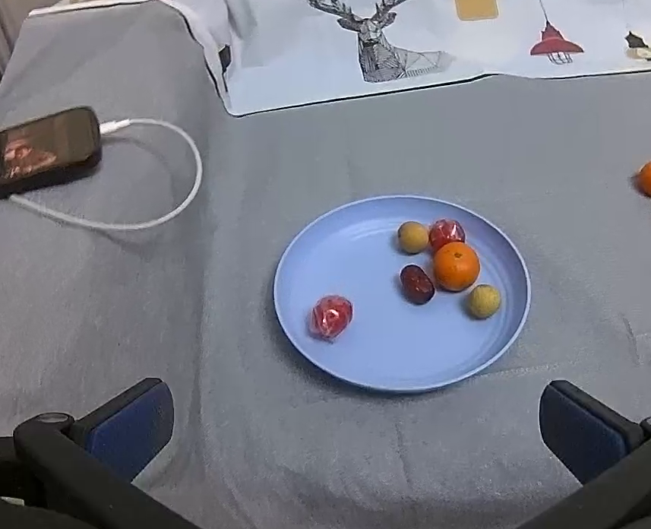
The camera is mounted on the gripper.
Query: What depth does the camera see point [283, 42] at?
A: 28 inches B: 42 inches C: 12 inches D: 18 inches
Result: A
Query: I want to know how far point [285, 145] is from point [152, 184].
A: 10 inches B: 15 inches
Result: A
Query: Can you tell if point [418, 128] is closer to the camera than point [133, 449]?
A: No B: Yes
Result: A
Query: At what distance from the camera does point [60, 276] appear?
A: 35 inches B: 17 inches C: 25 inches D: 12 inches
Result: D
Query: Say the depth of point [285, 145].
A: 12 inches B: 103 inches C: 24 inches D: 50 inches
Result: C
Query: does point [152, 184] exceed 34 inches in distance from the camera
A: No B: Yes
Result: A
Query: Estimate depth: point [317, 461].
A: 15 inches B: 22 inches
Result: A
